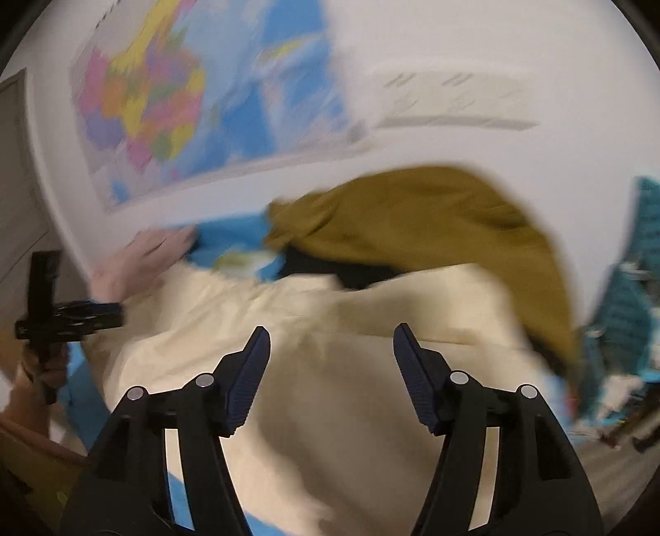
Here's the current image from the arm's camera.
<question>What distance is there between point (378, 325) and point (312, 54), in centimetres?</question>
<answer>Just about 38.1 cm.</answer>
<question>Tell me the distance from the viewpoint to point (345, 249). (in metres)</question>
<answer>I'd estimate 0.309 m.</answer>
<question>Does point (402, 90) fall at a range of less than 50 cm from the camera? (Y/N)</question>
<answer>Y</answer>
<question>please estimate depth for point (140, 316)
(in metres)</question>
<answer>Depth: 0.291 m.</answer>
